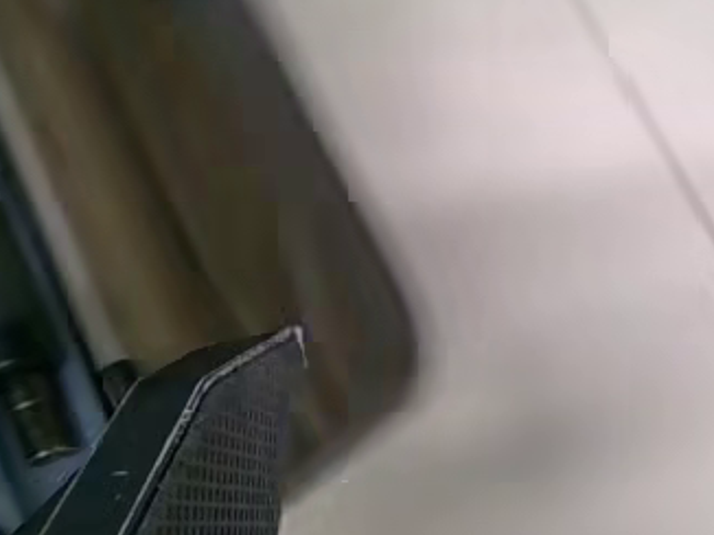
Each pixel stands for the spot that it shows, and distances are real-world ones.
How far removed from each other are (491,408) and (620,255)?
85mm

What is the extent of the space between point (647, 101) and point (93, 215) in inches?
8.27

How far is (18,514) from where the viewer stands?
18.8 cm

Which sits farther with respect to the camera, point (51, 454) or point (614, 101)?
point (614, 101)

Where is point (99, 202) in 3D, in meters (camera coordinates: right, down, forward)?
(-0.064, -0.016, 0.228)

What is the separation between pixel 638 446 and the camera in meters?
0.243

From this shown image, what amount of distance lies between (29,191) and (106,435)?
16.9 centimetres

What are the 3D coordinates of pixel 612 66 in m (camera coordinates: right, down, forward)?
(0.099, -0.078, 0.330)

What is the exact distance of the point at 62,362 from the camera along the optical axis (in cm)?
20.9

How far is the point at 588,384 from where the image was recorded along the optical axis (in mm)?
248

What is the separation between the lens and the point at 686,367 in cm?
26.6

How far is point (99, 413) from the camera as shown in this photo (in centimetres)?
20.4

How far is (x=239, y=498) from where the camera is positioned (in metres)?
0.083

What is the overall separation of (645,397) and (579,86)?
125mm

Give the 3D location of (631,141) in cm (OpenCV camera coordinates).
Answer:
(10.2, -4.7, 31.3)

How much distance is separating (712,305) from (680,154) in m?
0.066

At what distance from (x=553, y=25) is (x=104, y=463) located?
0.977 feet

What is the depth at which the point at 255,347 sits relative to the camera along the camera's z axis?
0.309 feet

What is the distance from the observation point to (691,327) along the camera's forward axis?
27.5cm
